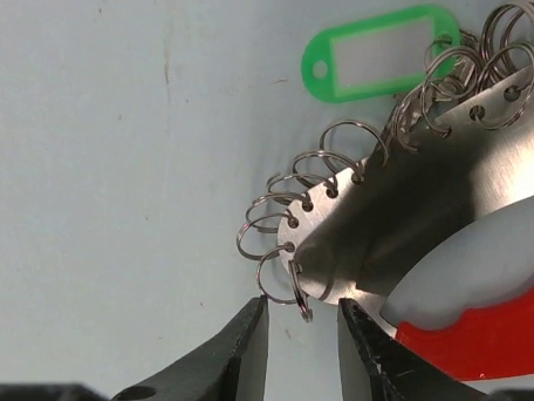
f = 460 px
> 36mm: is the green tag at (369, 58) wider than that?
no
